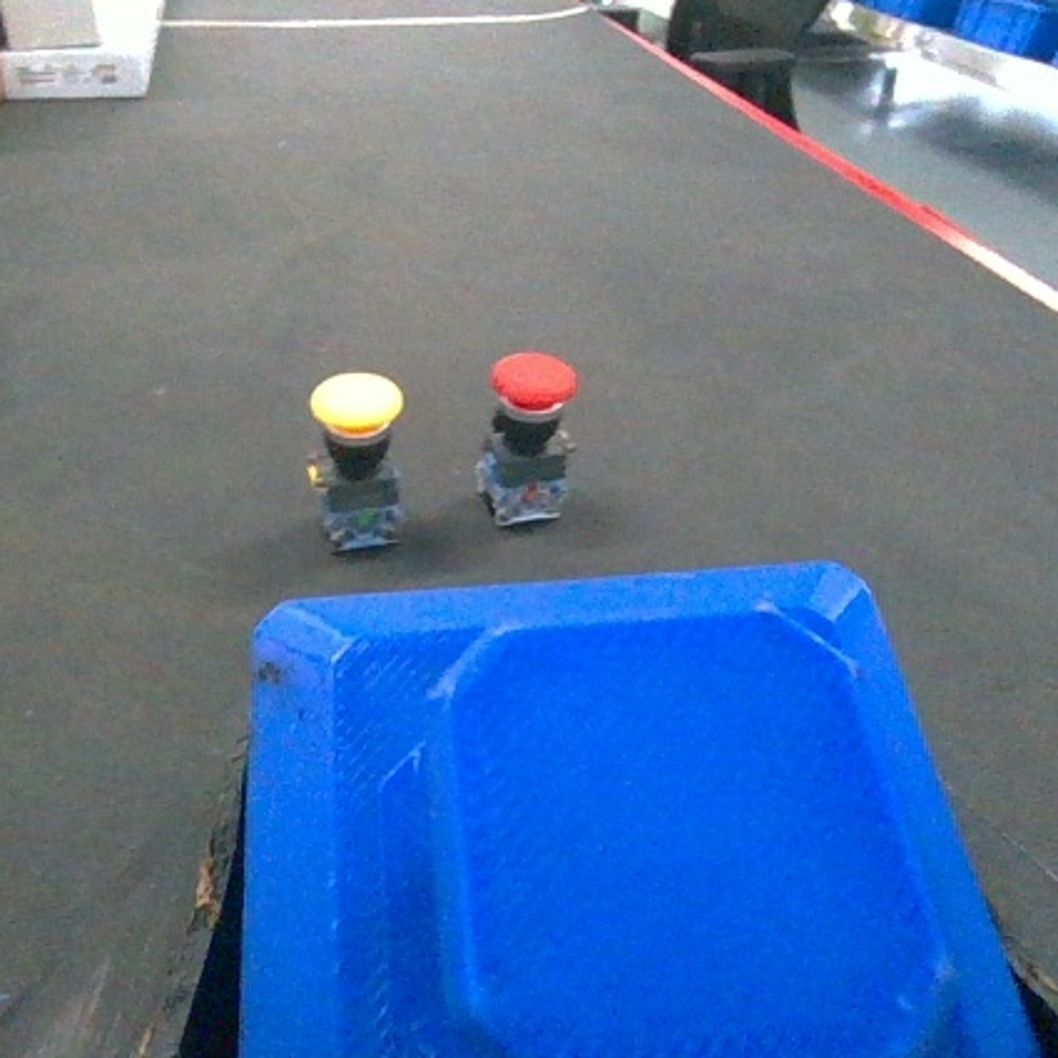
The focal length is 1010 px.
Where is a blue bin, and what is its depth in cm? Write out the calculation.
Pixel: (626, 815)
Edge pixels: (247, 811), (949, 811)
Size in the image = 949 − 247 = 702 px
True size ≈ 4.7 cm
Depth = focal length × true size / size in the image = 1010 × 4.7 / 702 = 6.8 cm
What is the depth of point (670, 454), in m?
0.544
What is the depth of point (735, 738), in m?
0.067
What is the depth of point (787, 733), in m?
0.068
